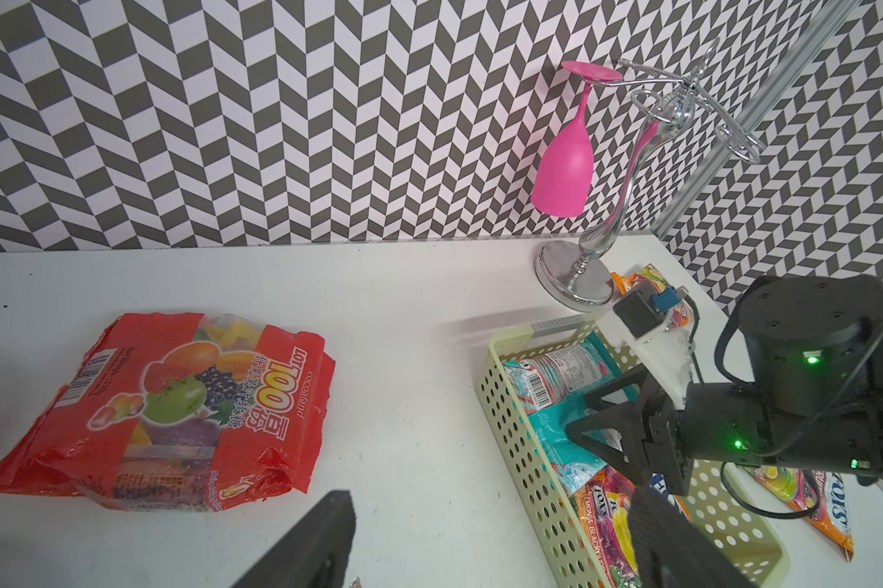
Query: Determine whether the red candy bag at (185, 418) must move left or right to become horizontally centred in the image.
Result: right
Query: In this image, would the red candy bag at (185, 418) be right or left of the pale green perforated plastic basket at (740, 532)?
Result: left
Query: If the robot picked up the pale green perforated plastic basket at (740, 532), which way would it have to carry it in the image to reach the red candy bag at (185, 418), down or up?
Result: up
